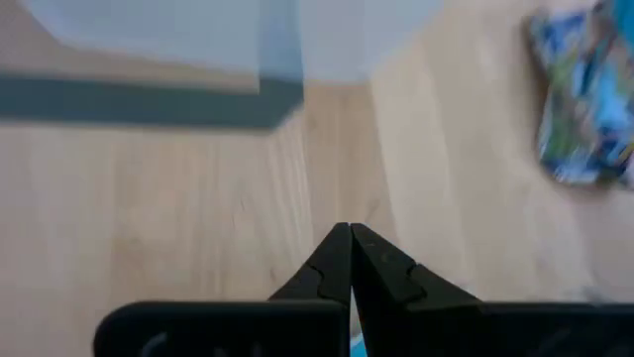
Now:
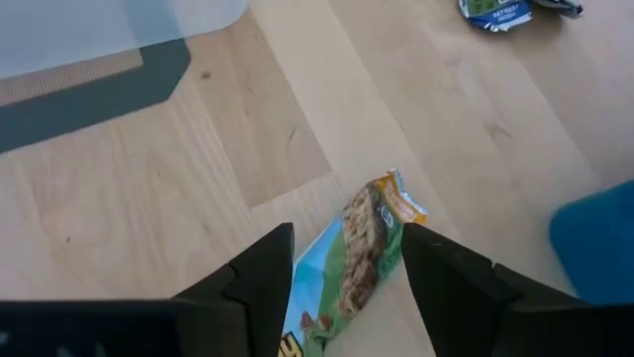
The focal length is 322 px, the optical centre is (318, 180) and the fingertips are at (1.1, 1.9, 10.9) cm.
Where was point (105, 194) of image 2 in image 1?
[184, 206]
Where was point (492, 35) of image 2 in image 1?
[557, 182]
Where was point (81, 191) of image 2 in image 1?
[161, 195]
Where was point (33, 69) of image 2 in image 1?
[146, 55]
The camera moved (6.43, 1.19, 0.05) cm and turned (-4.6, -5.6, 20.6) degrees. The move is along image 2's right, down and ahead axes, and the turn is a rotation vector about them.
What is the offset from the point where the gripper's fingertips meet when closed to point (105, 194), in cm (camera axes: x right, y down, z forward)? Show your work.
Match in image 1: (184, 206)
Lens distortion: small
With the camera's turn undone = (184, 206) rotated by (4.6, 5.6, -20.6) degrees = (232, 218)
Parallax in x = 232 − 105 = 127 px
Pixels from centre = 232 − 318 = -86 px
Depth = (focal length × move right − pixels from centre × move ahead) ÷ parallax = (322 × 6.43 − (-86) × 0.05) ÷ 127 = (2070.46 − (-4.3)) ÷ 127 = 2074.76 ÷ 127 = 16.3 cm
Right of the camera = (x − centre x) × depth ÷ focal length = (105 − 318) × 16.3 ÷ 322 = -10.8 cm
Down from the camera = (y − centre y) × depth ÷ focal length = (194 − 180) × 16.3 ÷ 322 = 0.7 cm
Offset = (right, down, depth) − fingertips = (-10.8, 0.7, 16.3) − (1.1, 1.9, 10.9) = (-11.9, -1.2, 5.4) cm
Between the fingers? no
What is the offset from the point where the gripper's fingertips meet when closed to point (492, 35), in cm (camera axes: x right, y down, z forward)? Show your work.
Match in image 1: (557, 182)
Lens distortion: small
With the camera's turn undone = (557, 182) rotated by (4.6, 5.6, -20.6) degrees = (592, 57)
Parallax in x = 592 − 492 = 100 px
Pixels from centre = 592 − 318 = 274 px
Depth = (focal length × move right − pixels from centre × move ahead) ÷ parallax = (322 × 6.43 − 274 × 0.05) ÷ 100 = (2070.46 − 13.7) ÷ 100 = 2056.76 ÷ 100 = 20.6 cm
Right of the camera ≈ 11.3 cm
Down from the camera ≈ -9.4 cm
Offset = (right, down, depth) − fingertips = (11.3, -9.4, 20.6) − (1.1, 1.9, 10.9) = (10.2, -11.3, 9.7) cm
Between the fingers? no
